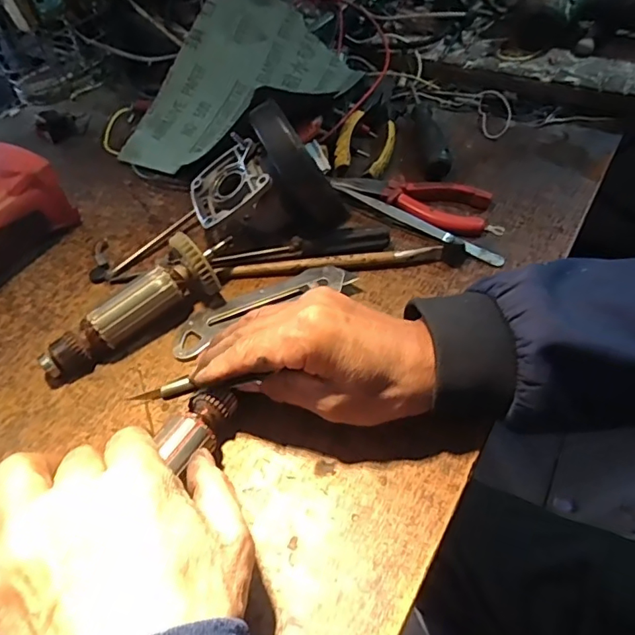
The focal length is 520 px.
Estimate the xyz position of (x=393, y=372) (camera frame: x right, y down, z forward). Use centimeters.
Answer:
(4.1, 2.9, 27.8)

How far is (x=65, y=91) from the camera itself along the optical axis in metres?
0.597

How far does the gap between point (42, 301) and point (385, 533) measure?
11.97 inches

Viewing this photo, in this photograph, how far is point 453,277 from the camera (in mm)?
396

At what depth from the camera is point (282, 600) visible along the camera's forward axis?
0.859 feet

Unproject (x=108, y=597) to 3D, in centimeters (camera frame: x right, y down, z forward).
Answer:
(-7.6, 10.2, 18.9)

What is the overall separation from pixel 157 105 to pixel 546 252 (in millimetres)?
398

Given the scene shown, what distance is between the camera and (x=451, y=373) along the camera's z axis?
27.9 cm

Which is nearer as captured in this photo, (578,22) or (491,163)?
(491,163)

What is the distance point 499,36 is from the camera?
56.4 cm

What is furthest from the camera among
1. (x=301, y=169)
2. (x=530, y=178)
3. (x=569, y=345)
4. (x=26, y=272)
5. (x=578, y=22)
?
(x=578, y=22)

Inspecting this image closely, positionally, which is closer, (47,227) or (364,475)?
(364,475)

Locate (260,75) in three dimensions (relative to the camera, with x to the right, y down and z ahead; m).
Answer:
(-0.058, -0.250, 0.533)

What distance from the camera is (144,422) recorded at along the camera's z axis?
1.078 feet

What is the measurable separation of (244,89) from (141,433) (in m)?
0.398

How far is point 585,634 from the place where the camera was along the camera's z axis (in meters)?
0.466

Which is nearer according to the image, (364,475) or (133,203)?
(364,475)

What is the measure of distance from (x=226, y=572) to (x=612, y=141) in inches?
19.81

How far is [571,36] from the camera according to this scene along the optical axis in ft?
1.753

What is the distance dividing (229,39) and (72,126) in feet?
0.620

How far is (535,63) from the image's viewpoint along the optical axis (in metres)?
0.529

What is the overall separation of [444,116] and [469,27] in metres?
0.130

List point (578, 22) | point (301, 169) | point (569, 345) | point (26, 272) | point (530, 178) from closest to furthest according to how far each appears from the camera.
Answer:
point (569, 345) < point (301, 169) < point (26, 272) < point (530, 178) < point (578, 22)
